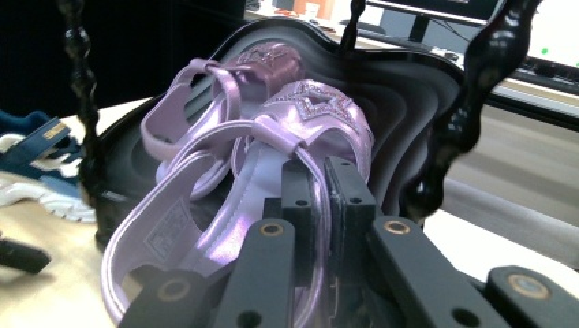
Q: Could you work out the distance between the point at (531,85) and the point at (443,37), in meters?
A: About 0.538 m.
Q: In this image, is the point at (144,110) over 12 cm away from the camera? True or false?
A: True.
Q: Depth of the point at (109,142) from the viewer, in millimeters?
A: About 271 mm.
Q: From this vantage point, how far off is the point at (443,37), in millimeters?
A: About 1535 mm.
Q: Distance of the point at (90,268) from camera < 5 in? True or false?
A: False.
